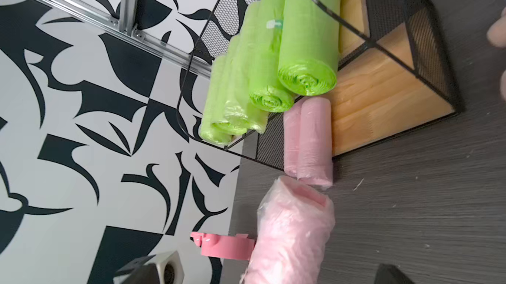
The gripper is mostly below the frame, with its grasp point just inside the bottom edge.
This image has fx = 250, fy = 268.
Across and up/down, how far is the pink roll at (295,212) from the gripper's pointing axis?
Right 17 millimeters and down 43 millimeters.
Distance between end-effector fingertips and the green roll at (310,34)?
~165 millimeters.
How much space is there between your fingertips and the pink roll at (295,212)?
~92 millimeters.
